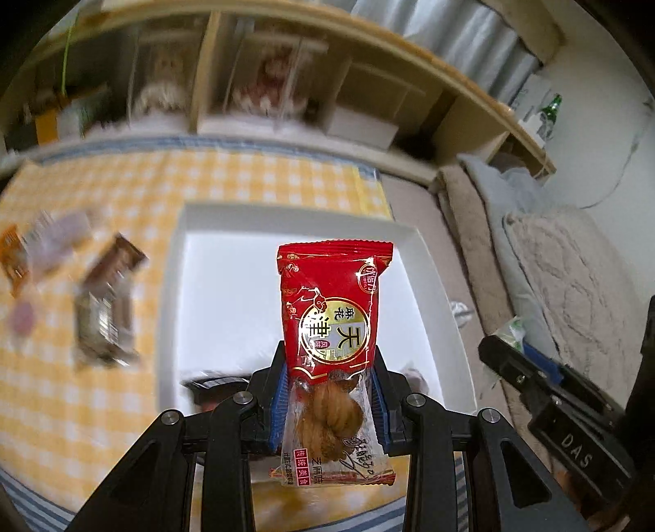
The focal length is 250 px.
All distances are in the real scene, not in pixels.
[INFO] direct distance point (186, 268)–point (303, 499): 28 centimetres
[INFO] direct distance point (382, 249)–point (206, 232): 27 centimetres
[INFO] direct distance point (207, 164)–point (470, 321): 52 centimetres
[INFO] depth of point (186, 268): 26 centimetres
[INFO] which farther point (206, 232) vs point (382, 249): point (206, 232)
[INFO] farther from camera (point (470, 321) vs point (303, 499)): point (470, 321)
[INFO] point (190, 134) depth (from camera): 37 centimetres
